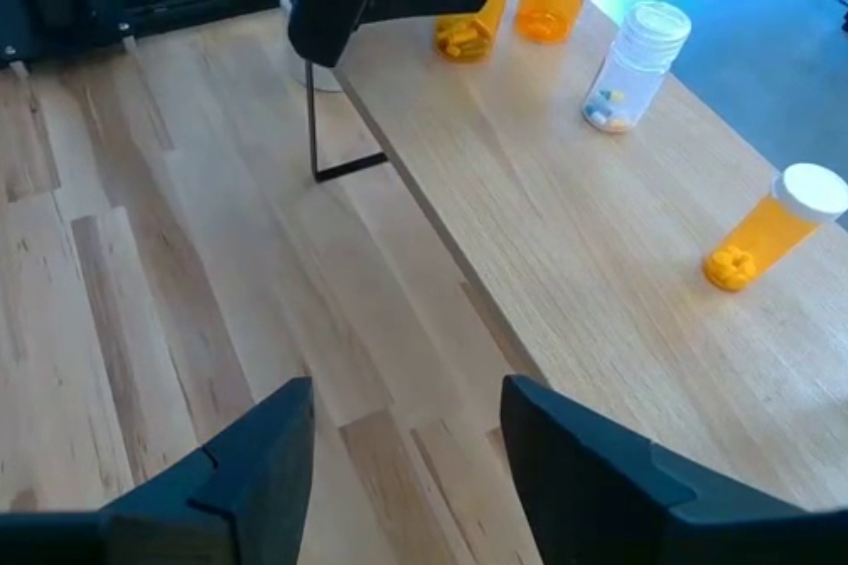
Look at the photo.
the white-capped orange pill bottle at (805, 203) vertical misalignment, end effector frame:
up by 2 centimeters
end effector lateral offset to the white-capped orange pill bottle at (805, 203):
right by 16 centimeters
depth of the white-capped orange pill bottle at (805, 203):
21 centimeters
